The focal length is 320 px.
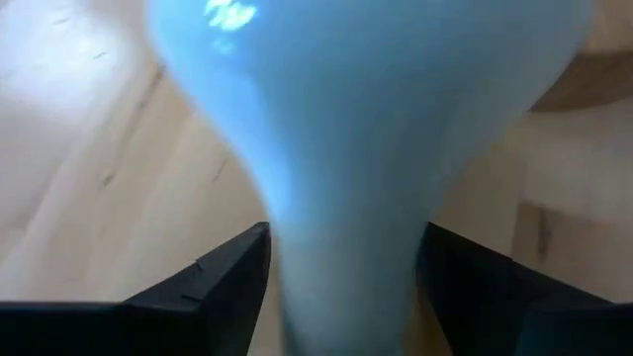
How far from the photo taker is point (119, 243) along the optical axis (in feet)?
0.388

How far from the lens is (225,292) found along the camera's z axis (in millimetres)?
64

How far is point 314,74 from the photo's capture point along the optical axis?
12.5 cm

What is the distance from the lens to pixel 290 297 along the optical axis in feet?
0.349

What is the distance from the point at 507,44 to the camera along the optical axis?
122mm

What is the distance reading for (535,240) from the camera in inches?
4.15

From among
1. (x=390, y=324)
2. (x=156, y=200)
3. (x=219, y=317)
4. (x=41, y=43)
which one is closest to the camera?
(x=219, y=317)

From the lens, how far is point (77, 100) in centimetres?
14.0

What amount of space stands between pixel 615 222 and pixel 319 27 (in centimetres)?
12.5

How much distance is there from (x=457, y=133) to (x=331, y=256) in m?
0.066

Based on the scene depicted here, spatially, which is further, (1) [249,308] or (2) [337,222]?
(2) [337,222]

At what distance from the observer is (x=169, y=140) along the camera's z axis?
0.423ft

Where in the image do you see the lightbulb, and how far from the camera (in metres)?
[376,148], 0.118 metres

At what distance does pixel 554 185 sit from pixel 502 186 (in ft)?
0.057

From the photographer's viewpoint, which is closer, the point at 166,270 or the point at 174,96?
the point at 166,270

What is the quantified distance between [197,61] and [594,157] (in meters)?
0.160

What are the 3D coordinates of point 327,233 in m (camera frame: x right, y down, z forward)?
(0.003, 0.018, 0.111)

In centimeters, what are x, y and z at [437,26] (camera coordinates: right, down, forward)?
(4.5, -5.9, 12.1)
